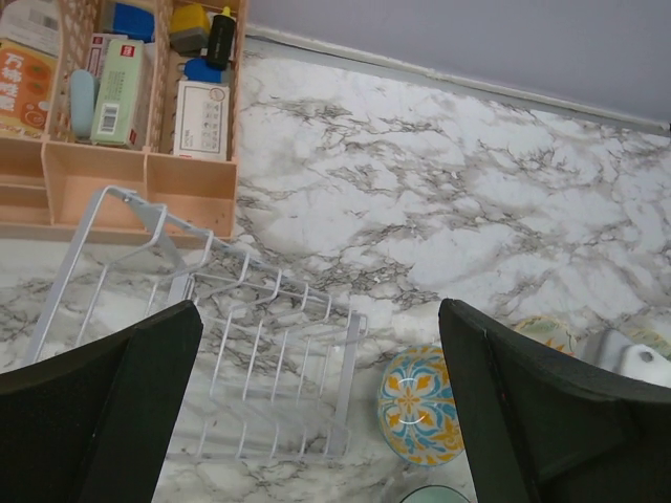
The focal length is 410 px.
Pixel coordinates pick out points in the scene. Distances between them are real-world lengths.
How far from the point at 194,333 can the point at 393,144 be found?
0.481 m

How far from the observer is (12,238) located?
394 mm

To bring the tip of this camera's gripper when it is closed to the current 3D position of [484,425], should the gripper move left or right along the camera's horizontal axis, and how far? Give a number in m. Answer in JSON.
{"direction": "right", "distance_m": 0.044}

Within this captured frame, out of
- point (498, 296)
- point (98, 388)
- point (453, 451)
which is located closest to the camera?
point (98, 388)

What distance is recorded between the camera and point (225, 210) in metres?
0.467

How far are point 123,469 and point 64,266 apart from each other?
16.8 cm

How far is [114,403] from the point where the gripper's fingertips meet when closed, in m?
0.073

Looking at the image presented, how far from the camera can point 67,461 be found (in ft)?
0.258

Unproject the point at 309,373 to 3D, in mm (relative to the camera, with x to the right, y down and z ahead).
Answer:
(-32, 128, 451)

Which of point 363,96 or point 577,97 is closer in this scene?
point 363,96

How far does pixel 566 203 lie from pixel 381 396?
1.435 feet

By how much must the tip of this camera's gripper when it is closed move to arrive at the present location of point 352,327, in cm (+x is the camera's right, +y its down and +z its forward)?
(2.3, 6.3, 32.9)

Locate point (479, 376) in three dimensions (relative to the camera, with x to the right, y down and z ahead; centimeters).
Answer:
(3.7, 3.1, 10.7)

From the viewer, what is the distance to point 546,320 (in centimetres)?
50.9

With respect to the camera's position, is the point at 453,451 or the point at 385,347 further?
the point at 385,347

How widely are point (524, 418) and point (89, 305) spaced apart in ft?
1.398

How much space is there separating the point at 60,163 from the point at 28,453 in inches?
15.26

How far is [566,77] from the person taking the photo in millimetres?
659

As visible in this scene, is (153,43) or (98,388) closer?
(98,388)

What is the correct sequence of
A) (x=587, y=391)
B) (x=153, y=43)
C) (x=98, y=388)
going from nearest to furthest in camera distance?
(x=587, y=391) → (x=98, y=388) → (x=153, y=43)

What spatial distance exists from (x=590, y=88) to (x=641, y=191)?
20.1 cm

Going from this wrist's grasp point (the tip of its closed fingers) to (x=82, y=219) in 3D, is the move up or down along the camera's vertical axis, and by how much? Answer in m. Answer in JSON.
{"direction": "up", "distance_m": 0.040}

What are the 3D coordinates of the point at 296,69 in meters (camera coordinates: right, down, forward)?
(-0.058, -0.253, 0.553)

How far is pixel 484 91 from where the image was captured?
0.655 m

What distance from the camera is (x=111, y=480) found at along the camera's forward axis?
93mm

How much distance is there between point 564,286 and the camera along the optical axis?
0.598m

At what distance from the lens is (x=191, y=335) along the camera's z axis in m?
0.141
